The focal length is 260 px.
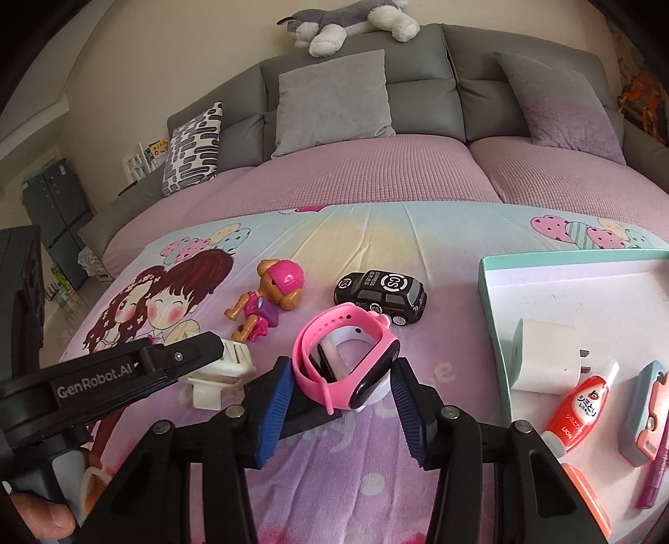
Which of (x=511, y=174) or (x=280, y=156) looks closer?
(x=511, y=174)

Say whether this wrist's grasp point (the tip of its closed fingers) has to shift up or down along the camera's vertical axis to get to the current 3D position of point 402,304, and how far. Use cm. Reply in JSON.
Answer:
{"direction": "up", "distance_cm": 3.1}

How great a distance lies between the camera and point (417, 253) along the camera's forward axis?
0.232 meters

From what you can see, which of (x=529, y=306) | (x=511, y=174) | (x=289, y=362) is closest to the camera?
(x=289, y=362)

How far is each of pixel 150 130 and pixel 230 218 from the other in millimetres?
1609

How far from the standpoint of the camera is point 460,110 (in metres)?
0.630

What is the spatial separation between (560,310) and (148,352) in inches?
9.87

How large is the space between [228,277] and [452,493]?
0.292 m

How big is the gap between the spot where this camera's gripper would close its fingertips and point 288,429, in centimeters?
5.3

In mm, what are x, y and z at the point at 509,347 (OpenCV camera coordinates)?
(112, 34, 141)

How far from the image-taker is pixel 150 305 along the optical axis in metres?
0.282

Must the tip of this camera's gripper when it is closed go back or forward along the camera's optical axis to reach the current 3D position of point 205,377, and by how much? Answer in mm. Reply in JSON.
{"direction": "forward", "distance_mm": 22}

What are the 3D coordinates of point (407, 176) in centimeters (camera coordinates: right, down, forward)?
(11.8, -20.4, 39.8)

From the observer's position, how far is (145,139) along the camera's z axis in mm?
1160

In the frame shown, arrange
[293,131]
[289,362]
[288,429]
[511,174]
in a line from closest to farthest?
[289,362]
[288,429]
[511,174]
[293,131]

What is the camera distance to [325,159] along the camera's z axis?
0.559 m

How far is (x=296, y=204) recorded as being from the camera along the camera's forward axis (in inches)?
16.74

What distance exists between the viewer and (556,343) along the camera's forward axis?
107 mm

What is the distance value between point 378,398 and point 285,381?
0.066 meters

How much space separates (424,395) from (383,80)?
2.961ft

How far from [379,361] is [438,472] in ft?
0.241

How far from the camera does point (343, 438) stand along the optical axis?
0.135m

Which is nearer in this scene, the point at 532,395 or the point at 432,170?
the point at 532,395

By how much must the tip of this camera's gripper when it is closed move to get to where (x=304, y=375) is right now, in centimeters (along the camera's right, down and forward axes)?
(-1.7, 0.0, -1.5)

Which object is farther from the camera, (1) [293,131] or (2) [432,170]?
(1) [293,131]

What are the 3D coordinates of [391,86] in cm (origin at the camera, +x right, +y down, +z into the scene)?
(17.9, -71.6, 65.3)

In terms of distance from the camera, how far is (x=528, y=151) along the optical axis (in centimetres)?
41.6
